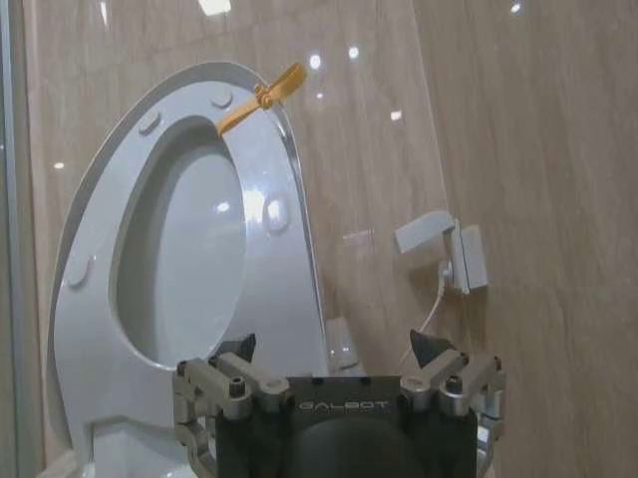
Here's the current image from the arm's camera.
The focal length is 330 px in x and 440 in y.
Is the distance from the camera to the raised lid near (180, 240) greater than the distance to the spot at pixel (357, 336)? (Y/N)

N

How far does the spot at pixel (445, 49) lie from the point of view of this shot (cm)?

~63.4 cm

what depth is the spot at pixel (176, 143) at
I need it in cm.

~54.0 cm

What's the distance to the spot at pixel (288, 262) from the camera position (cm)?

~39.5 cm

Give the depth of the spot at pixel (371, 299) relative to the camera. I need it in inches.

~27.7 in

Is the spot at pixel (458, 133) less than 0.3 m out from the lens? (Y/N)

N

